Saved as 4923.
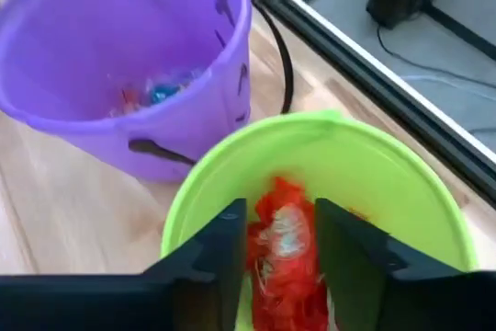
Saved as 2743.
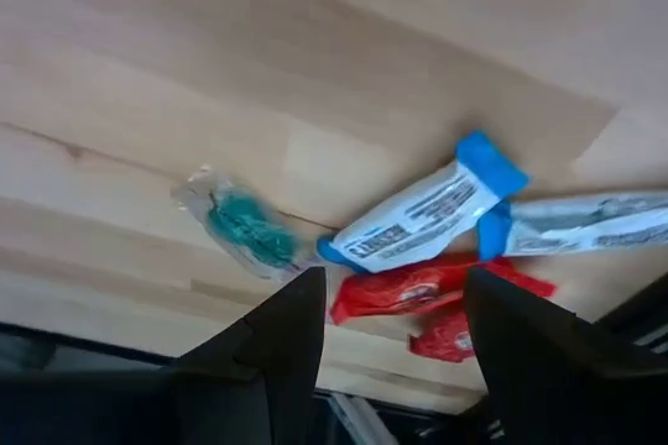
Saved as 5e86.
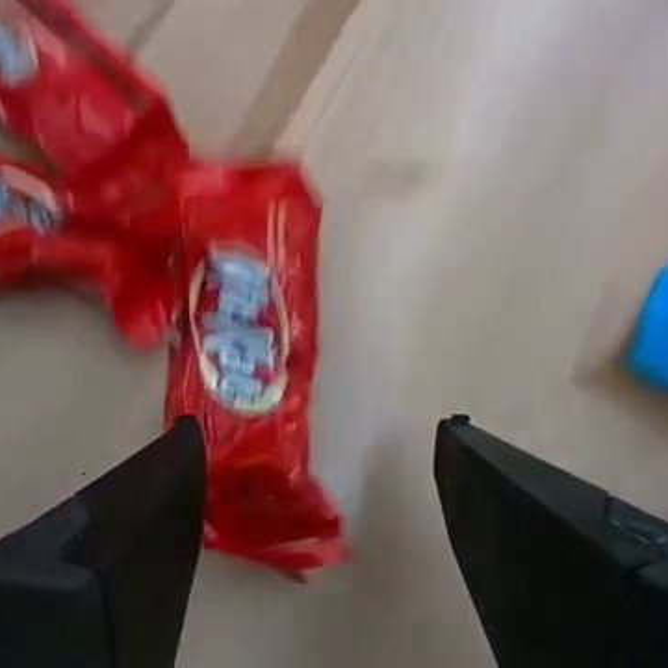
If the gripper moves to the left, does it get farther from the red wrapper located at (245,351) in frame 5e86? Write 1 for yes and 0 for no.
0
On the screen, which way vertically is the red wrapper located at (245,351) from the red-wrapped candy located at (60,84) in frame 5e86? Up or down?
down
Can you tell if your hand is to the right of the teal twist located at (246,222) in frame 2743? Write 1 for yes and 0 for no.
1
